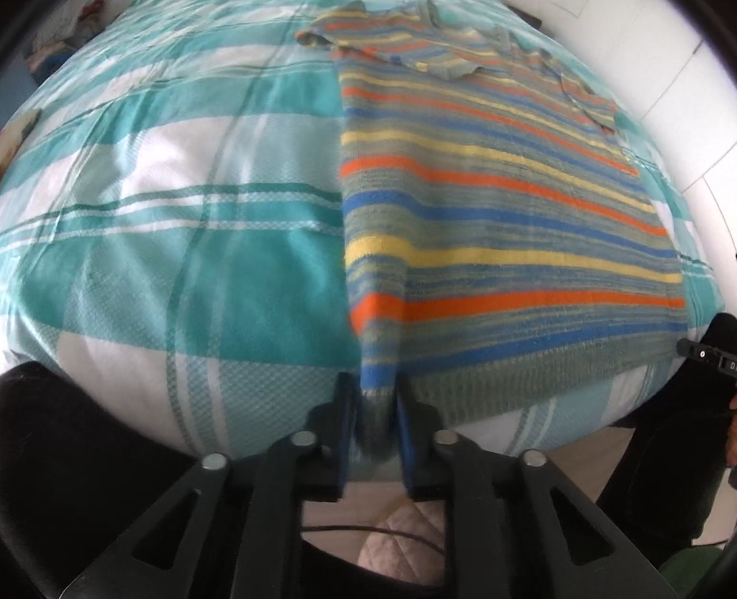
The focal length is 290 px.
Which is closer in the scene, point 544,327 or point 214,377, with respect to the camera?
point 214,377

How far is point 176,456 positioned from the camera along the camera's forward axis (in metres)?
0.101

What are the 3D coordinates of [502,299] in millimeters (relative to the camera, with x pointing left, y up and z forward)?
(-68, 0, 137)

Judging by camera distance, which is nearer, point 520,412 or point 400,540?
point 520,412

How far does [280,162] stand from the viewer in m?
0.150

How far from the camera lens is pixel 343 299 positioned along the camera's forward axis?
12.5 centimetres

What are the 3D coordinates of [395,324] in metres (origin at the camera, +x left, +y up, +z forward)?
(-0.011, -0.010, 0.116)

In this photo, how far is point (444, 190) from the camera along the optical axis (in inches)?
5.96

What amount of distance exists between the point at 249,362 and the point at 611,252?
0.824 feet

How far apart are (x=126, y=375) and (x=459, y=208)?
7.44 inches

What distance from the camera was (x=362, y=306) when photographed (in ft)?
0.383

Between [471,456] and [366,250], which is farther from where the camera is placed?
[366,250]

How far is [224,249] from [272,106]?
4.97 inches

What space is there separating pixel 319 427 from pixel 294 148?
0.499 feet

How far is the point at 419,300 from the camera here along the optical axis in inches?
5.14

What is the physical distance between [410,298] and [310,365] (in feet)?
0.172

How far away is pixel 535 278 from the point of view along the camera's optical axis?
5.67 inches

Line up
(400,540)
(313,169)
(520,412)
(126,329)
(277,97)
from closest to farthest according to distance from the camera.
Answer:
(126,329) < (520,412) < (313,169) < (277,97) < (400,540)

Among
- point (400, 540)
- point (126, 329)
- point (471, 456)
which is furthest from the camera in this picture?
point (400, 540)

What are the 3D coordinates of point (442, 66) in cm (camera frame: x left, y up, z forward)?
(-7.2, 23.0, 21.3)

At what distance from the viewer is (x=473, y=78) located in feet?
0.707

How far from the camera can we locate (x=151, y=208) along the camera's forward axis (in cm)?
12.9
